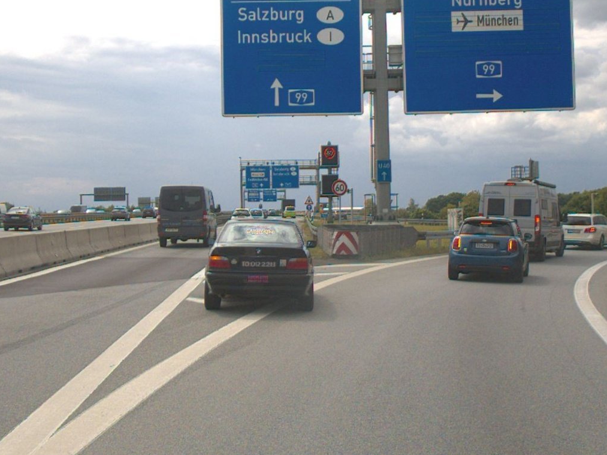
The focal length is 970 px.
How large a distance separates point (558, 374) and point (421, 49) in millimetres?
31363

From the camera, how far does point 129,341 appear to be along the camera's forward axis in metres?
11.1

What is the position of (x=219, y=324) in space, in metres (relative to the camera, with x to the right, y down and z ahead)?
(-1.12, 1.23, 12.88)

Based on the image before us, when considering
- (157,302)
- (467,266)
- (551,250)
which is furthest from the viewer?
(551,250)

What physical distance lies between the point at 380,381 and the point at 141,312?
613 centimetres

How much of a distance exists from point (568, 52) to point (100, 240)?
67.0 feet

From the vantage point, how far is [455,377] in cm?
909

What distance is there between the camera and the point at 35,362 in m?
9.56

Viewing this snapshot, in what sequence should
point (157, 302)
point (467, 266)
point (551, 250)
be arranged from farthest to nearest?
point (551, 250) → point (467, 266) → point (157, 302)

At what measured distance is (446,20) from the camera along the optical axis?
1562 inches

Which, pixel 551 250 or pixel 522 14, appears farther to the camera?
pixel 522 14

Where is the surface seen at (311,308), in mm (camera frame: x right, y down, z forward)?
(123, 1140, 14452)

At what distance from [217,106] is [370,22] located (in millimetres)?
7639

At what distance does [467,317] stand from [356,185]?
106 feet

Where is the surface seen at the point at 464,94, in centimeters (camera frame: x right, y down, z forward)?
(656, -520, 3973)

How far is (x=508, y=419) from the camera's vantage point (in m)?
7.37

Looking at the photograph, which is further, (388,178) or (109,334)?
(388,178)

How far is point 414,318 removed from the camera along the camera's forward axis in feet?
46.0

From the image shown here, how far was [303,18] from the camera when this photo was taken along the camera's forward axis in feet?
129

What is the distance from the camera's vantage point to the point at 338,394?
8.19 metres

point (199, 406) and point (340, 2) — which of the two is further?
point (340, 2)

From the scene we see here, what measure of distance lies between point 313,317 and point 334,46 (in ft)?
88.1

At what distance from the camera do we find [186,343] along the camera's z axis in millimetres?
10959
